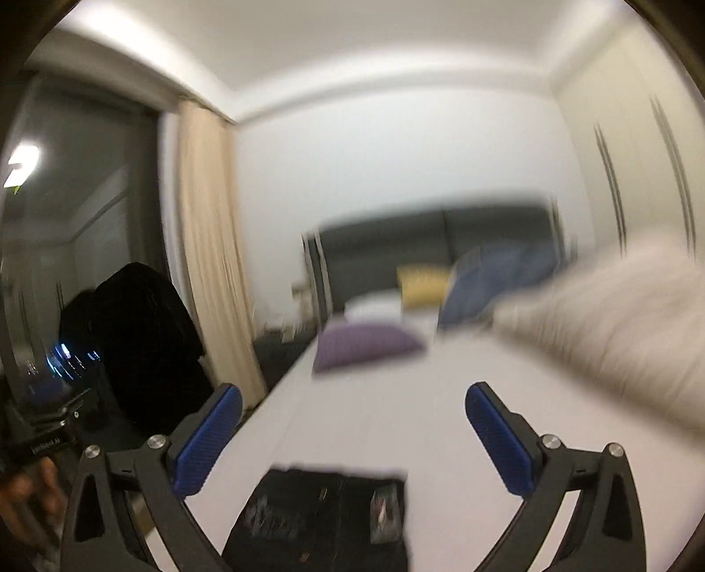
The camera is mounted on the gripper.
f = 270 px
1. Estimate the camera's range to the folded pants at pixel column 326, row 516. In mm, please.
About 306 millimetres
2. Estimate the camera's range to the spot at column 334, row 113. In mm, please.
About 2093 millimetres
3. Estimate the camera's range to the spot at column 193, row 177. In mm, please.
About 1635 millimetres
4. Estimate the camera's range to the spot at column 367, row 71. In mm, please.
About 2007 millimetres
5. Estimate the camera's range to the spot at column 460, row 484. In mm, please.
About 344 millimetres
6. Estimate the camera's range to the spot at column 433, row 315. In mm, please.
About 1469 millimetres
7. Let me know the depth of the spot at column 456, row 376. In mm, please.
About 767 millimetres
